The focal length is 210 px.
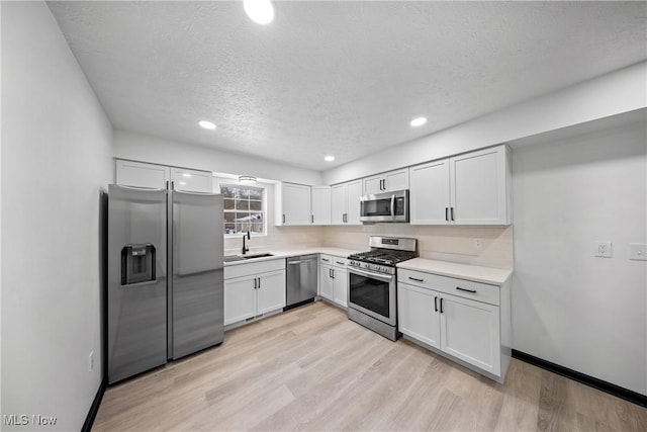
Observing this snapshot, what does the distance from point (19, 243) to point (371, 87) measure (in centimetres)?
221

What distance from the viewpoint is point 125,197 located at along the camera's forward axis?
1977 mm

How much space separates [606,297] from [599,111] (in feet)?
5.13

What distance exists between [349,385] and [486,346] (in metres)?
1.29

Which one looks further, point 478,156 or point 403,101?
point 478,156

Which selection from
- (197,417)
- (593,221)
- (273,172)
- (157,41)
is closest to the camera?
(157,41)

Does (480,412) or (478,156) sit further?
(478,156)

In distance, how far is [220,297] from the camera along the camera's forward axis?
2.54m

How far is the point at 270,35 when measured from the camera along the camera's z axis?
1.23 m

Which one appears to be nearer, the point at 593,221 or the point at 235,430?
the point at 235,430

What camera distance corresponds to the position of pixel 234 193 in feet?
12.2

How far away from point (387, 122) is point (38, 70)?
8.24 ft

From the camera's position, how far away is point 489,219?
2.22 meters

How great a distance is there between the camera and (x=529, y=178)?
2213 millimetres

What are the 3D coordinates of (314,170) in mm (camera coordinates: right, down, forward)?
(-177, -936, 4352)

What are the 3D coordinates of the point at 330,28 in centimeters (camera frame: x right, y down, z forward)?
(4, -106, 120)

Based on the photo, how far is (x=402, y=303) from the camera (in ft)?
8.37

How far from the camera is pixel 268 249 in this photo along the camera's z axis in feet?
13.0

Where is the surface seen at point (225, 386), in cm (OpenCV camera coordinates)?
(-86, 151, 187)

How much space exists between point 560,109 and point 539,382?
2397 millimetres

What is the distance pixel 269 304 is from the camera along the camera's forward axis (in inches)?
125

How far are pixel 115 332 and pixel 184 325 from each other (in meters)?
0.54

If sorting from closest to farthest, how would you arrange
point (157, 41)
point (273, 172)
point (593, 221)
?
point (157, 41) → point (593, 221) → point (273, 172)
